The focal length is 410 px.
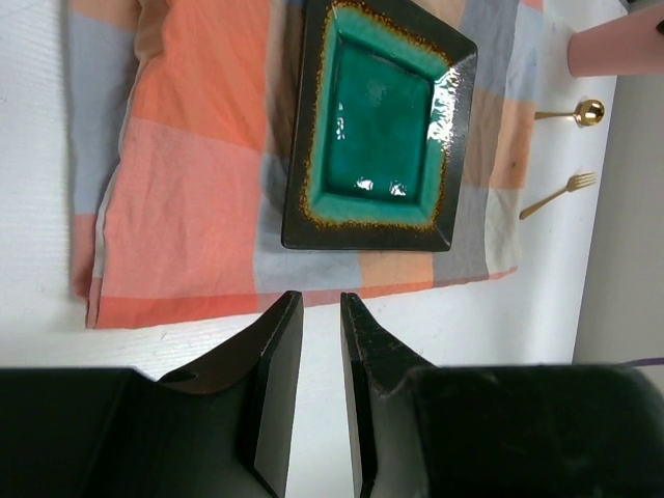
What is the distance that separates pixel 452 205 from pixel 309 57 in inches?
8.26

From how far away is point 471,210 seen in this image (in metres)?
0.459

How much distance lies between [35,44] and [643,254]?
88.3 centimetres

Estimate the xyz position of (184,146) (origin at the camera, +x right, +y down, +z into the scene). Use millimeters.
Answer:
(-92, -66, 247)

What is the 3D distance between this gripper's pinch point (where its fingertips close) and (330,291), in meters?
0.192

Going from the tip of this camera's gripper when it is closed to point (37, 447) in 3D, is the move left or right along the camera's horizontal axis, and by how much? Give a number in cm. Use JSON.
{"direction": "left", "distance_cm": 1.7}

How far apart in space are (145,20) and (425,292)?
34.4 cm

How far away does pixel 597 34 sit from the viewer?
1.799 ft

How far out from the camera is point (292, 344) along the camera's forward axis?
124mm

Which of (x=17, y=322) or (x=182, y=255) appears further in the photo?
(x=182, y=255)

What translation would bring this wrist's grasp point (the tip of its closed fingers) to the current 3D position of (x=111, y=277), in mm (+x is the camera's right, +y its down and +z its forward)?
(-120, -3, 78)

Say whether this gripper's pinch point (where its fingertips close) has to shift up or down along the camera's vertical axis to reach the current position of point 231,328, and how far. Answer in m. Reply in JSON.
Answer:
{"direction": "down", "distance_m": 0.038}

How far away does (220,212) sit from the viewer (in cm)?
27.2

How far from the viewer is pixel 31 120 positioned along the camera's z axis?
20.6 centimetres

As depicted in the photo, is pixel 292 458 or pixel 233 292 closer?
pixel 233 292

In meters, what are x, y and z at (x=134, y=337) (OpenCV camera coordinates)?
(-0.127, 0.052, 0.255)

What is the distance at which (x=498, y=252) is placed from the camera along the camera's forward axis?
491 millimetres

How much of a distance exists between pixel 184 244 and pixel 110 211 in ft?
0.154

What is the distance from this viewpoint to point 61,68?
8.29 inches

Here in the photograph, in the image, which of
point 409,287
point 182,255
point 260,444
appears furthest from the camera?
point 409,287

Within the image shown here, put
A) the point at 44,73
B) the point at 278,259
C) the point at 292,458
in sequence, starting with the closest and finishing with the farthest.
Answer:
the point at 44,73 < the point at 278,259 < the point at 292,458

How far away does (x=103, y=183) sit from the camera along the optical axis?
22.8 centimetres

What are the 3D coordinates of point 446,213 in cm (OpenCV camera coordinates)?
(11.3, -4.2, 41.0)

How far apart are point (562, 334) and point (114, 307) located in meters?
0.733

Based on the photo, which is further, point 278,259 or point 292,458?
point 292,458

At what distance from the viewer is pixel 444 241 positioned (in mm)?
412

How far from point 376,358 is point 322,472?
0.350 meters
